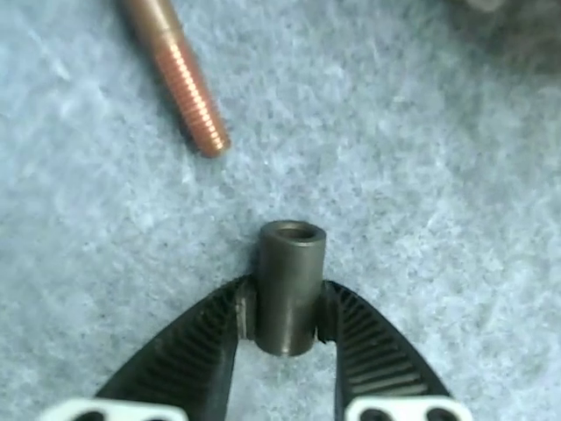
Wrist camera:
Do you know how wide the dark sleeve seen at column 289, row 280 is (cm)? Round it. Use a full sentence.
From the image, the width of the dark sleeve seen at column 289, row 280 is estimated at 2 cm.

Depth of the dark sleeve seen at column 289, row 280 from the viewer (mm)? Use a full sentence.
The range from the camera to the dark sleeve seen at column 289, row 280 is 102 mm.

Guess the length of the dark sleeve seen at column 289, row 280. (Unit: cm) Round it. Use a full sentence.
End to end, the dark sleeve seen at column 289, row 280 spans about 4 cm.

